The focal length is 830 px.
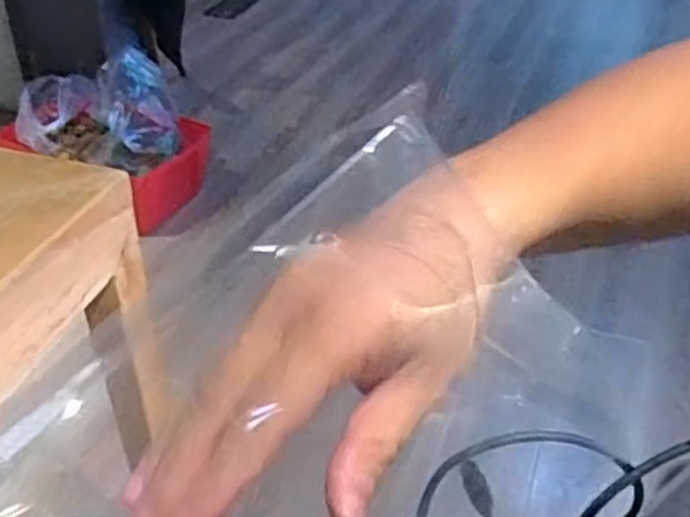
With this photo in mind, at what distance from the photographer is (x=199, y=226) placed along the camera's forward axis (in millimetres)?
2106

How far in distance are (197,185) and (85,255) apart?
4.617 ft

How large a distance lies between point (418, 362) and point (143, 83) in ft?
5.943

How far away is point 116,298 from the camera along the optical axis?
82.9 cm

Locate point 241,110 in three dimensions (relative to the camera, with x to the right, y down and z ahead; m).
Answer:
(-0.335, -0.479, 2.660)

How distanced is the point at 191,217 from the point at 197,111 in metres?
0.652

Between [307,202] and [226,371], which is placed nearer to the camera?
[226,371]

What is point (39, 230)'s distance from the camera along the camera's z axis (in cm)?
70.7

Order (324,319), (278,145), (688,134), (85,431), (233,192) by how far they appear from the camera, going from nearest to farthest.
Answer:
(324,319) → (688,134) → (85,431) → (233,192) → (278,145)

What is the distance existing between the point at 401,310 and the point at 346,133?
2.524 m

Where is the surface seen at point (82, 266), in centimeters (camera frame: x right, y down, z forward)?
(-24.0, 0.7, 75.0)

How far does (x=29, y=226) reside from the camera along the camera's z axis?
2.330 feet

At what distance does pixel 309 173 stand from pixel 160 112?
0.604 metres

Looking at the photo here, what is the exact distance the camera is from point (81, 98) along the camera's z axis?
2057 millimetres

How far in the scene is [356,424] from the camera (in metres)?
0.290

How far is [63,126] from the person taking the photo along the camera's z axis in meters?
2.068

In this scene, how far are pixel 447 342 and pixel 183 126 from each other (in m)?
1.886

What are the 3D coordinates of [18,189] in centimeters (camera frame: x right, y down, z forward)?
(-30.3, -6.4, 75.9)

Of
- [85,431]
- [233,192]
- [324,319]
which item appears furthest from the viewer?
[233,192]

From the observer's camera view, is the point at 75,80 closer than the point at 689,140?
No

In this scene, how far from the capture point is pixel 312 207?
2381 millimetres

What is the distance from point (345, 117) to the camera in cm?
292.2
